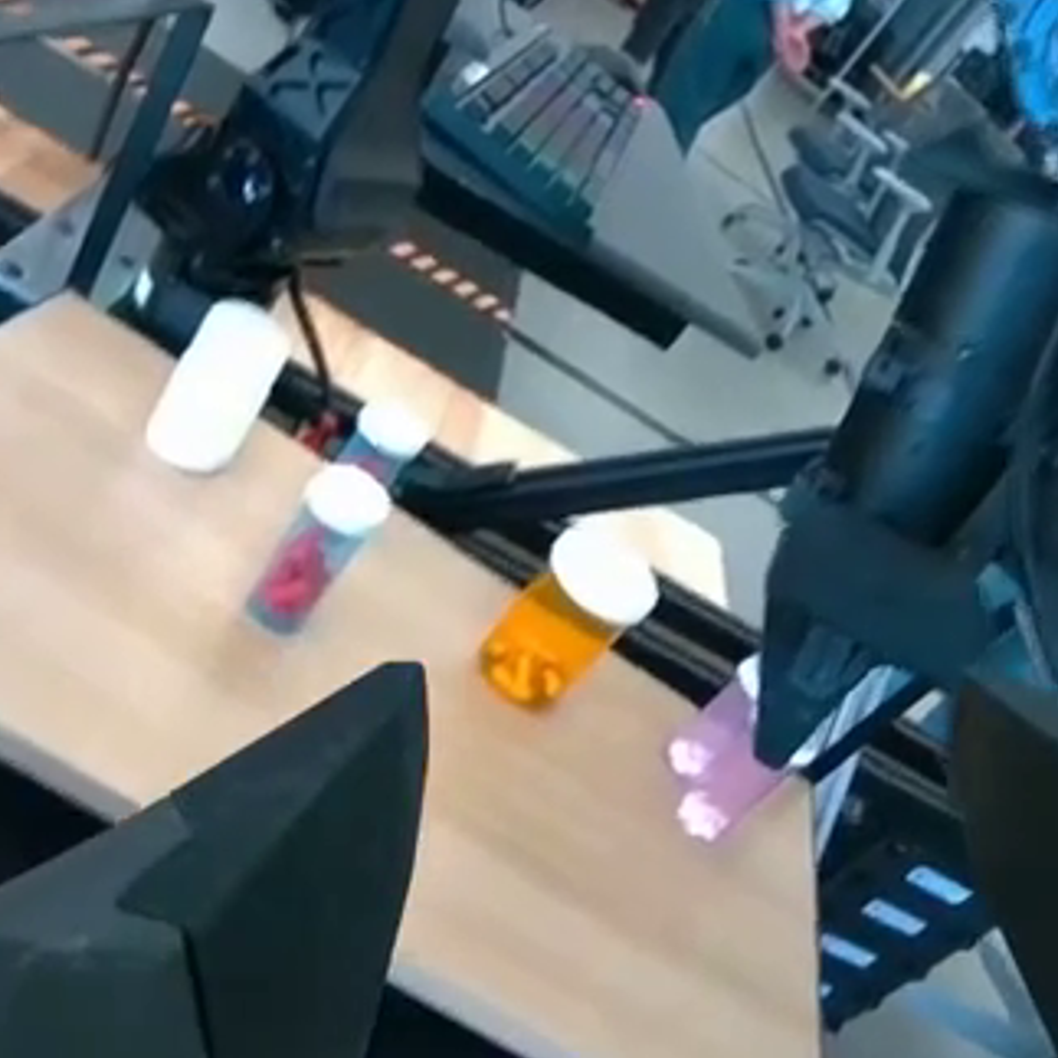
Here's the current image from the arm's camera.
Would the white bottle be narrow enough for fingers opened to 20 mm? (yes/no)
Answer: no
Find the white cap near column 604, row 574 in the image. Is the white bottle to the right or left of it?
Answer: left
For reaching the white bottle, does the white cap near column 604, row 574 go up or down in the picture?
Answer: up
